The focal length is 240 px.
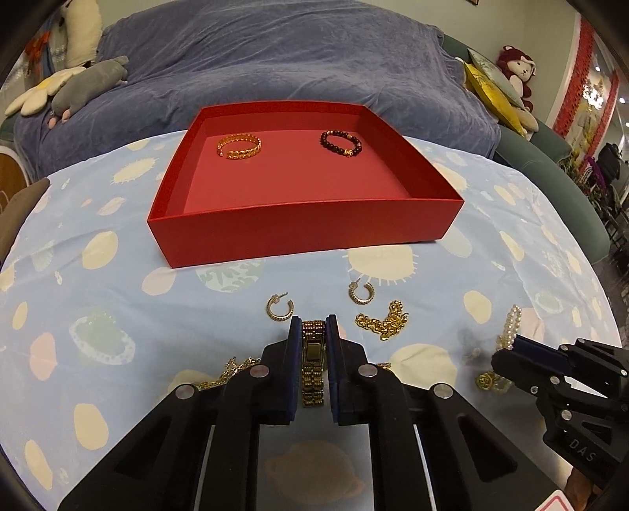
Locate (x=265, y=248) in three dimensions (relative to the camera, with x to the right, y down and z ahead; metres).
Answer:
(-0.035, -0.011, 0.168)

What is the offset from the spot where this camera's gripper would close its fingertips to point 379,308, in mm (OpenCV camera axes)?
(45, -4, 34)

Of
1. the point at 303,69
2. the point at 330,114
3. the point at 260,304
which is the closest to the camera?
the point at 260,304

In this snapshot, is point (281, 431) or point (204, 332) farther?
point (204, 332)

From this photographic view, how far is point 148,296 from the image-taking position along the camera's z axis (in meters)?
0.142

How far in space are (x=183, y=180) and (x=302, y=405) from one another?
212 mm

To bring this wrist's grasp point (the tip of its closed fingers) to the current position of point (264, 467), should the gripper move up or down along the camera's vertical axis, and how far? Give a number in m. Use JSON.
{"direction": "down", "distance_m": 0.073}

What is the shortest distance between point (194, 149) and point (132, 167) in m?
0.104

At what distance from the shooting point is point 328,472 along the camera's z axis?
0.315 feet

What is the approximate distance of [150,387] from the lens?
4.24 inches

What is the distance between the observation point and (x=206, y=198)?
0.210 meters

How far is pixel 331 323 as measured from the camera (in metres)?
0.111

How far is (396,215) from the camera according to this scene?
0.565 ft

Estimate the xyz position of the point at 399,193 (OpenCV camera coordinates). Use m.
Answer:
(0.092, -0.077, 0.250)

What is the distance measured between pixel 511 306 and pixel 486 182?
0.265 metres

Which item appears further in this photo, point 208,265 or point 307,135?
point 307,135

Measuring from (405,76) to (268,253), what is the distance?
3.857 ft

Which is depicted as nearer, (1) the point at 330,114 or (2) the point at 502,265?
(2) the point at 502,265

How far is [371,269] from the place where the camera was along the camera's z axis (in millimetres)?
184

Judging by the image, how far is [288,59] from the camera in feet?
2.477

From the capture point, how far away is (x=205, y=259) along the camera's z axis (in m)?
0.161

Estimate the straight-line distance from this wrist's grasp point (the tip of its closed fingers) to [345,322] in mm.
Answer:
32

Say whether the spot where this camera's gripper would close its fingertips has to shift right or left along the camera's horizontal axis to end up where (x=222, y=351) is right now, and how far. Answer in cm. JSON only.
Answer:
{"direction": "left", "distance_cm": 5.6}

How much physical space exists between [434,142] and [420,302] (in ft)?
2.915

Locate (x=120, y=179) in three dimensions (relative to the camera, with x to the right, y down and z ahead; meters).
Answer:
(-0.248, -0.108, 0.220)

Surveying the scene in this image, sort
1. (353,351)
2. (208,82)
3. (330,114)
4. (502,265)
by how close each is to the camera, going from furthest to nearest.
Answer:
(208,82) > (330,114) > (502,265) > (353,351)

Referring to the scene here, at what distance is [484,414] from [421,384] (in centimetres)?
6.3
